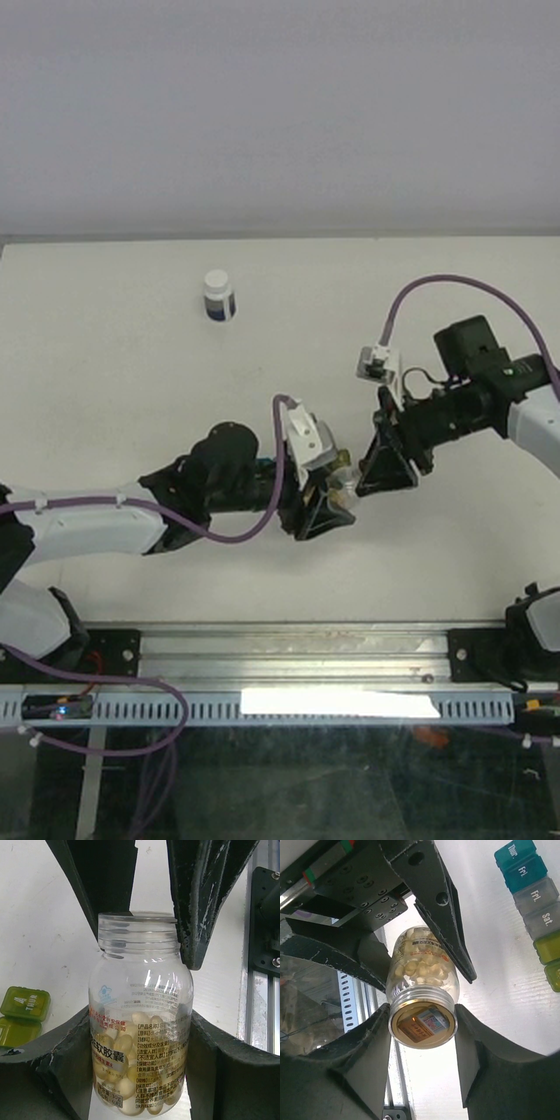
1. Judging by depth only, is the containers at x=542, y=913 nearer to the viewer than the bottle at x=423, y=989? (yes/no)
no
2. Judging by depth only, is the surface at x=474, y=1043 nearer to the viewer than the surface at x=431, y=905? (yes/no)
yes
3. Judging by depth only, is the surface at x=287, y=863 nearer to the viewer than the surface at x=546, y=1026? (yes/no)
yes
